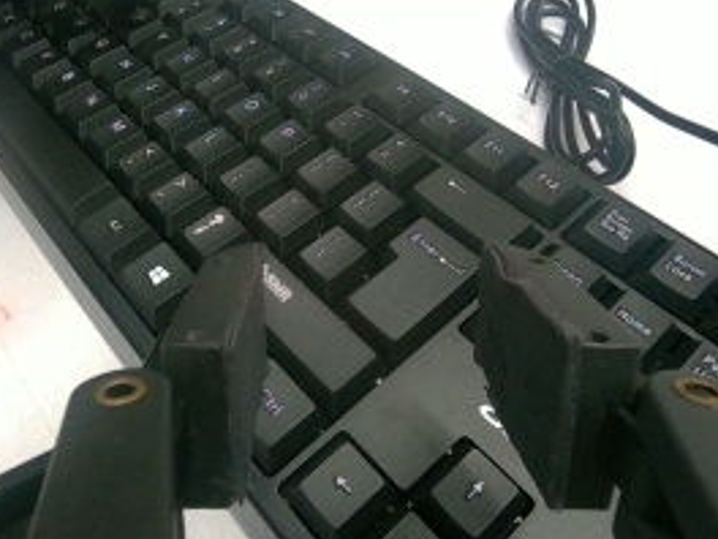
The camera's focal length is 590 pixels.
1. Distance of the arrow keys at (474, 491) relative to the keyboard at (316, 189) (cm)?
roughly 8.9 cm
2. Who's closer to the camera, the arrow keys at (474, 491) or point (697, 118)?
the arrow keys at (474, 491)
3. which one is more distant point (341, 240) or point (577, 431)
point (341, 240)
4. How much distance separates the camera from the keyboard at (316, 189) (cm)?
roughly 16.8 cm
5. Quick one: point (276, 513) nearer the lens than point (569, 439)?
no
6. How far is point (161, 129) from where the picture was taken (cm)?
roughly 18.6 cm
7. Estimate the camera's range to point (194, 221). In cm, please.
roughly 16.8 cm
